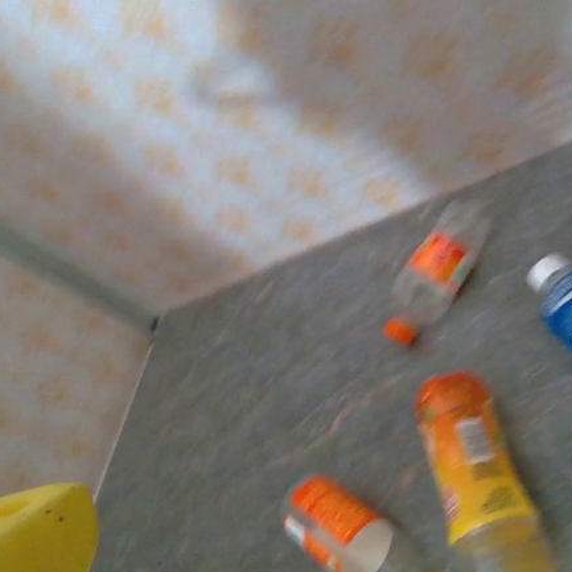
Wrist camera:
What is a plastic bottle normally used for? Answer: Holding drinks or other liquids
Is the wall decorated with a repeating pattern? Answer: Yes, it is.
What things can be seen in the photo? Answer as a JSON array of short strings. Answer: ["clear bottle with orange cap", "bottle with yellow and orange wrapper", "clear container with orange label", "blue item with white cap", "yellow gripper part", "grey surface", "patterned wallpaper"]
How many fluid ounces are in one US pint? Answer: 16 fluid ounces
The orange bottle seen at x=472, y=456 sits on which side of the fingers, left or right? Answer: right
